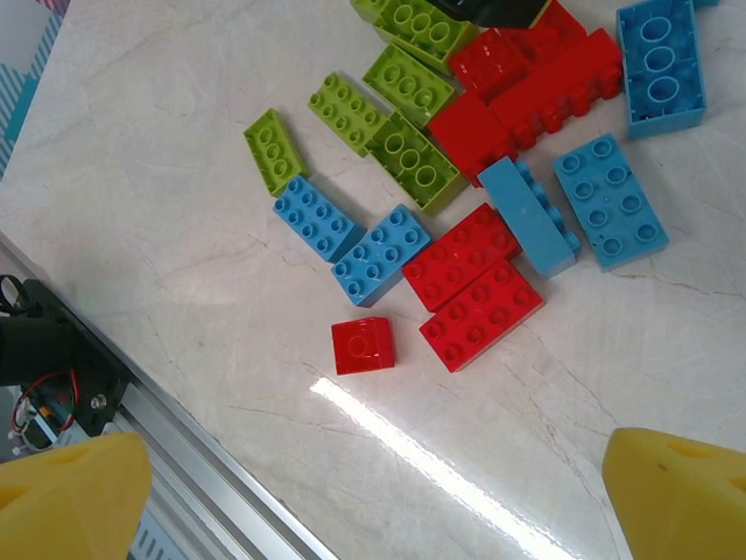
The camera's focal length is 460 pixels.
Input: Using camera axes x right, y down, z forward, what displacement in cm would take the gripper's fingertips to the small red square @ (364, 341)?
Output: -0.3, 0.1, 18.6
